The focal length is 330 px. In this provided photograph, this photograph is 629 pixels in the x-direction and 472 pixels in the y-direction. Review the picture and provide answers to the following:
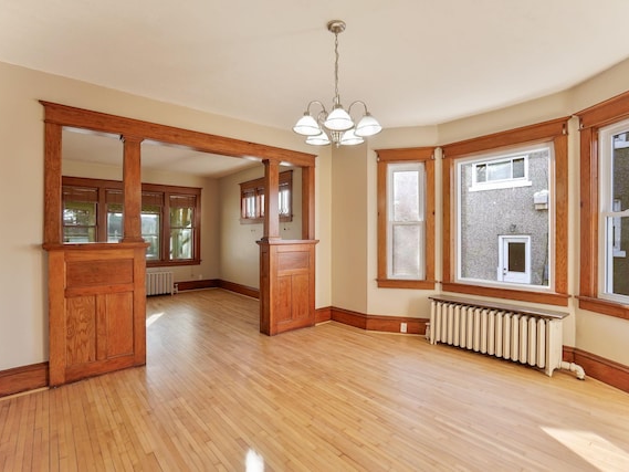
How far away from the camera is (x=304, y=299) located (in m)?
4.82

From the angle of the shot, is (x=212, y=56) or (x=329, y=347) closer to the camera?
(x=212, y=56)

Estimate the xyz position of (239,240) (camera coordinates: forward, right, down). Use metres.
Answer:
(7.67, -1.69, 0.10)

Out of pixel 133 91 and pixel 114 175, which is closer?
pixel 133 91

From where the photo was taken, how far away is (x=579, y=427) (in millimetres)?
2274

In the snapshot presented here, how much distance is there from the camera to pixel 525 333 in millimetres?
3264

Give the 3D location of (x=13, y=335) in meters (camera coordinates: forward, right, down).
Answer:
(2.93, -2.53, 0.84)

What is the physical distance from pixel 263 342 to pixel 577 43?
13.8 feet

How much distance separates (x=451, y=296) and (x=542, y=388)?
1415 mm

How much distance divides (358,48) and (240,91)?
4.47ft

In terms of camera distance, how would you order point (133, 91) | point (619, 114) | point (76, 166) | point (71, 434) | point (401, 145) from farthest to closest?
1. point (76, 166)
2. point (401, 145)
3. point (133, 91)
4. point (619, 114)
5. point (71, 434)

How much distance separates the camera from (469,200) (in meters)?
4.18

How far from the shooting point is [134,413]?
2572mm

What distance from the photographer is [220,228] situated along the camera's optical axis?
8.45 m

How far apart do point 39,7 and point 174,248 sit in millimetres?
6202

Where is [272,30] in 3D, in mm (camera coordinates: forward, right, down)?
(2333, -288, -1426)

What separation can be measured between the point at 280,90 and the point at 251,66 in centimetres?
50

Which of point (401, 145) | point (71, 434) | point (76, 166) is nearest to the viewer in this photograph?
point (71, 434)

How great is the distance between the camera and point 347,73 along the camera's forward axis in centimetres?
294

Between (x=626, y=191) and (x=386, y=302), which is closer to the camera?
(x=626, y=191)

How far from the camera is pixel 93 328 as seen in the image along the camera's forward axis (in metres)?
3.23

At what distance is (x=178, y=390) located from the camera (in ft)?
9.64

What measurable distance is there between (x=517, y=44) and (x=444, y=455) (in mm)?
2909
